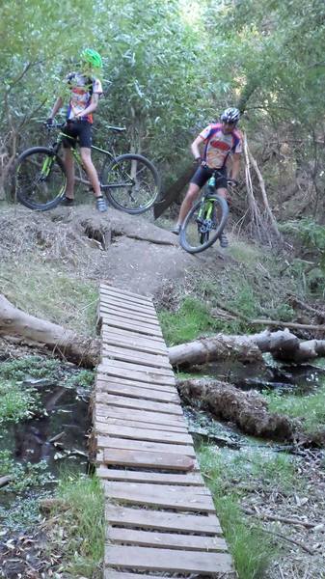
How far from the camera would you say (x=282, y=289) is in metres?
9.24

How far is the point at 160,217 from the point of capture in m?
11.2

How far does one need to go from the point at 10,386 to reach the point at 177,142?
6349 millimetres

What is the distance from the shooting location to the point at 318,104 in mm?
10047

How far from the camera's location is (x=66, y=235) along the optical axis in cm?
825

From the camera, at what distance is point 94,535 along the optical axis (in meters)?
3.26

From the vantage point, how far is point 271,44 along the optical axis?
980 centimetres

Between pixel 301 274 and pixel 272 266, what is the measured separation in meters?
0.42

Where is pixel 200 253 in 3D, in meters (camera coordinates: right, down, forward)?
(0.48, -0.46, 8.87)

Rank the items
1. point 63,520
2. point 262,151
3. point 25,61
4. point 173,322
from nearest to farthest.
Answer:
point 63,520 → point 25,61 → point 173,322 → point 262,151

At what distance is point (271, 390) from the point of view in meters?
6.72

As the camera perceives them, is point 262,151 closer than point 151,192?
No

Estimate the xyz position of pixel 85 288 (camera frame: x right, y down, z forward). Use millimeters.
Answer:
(-840, -16, 7543)

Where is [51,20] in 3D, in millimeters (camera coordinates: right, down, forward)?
(-773, -1872, 4828)

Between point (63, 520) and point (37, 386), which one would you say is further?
point (37, 386)

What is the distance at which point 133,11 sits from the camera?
9438mm

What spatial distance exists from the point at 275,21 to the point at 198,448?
5512 mm

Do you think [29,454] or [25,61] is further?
[25,61]

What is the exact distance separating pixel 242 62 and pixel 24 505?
8613mm

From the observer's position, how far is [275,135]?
11.8 metres

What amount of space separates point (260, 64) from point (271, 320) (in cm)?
420

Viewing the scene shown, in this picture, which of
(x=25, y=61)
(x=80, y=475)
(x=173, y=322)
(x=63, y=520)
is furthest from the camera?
(x=173, y=322)

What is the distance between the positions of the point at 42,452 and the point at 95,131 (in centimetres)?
636
